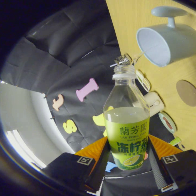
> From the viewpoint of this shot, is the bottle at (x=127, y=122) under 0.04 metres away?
no
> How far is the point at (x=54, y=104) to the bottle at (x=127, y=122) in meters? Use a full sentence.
Measured point to point, the point at (x=54, y=104) and the bottle at (x=127, y=122) are 1.230 metres apart.
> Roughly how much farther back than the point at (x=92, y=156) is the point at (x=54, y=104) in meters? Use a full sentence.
The extra depth of the point at (x=54, y=104) over the point at (x=92, y=156) is 1.040 metres.
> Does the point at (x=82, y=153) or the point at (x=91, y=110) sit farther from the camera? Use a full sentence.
Of the two, the point at (x=82, y=153) and the point at (x=91, y=110), the farther is the point at (x=91, y=110).
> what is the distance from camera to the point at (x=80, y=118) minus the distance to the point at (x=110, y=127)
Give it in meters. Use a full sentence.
The point at (x=80, y=118) is farther from the camera than the point at (x=110, y=127) by 0.854 metres.
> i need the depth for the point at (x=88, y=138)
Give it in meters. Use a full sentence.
The range from the camera to the point at (x=88, y=138) is 0.939 metres.
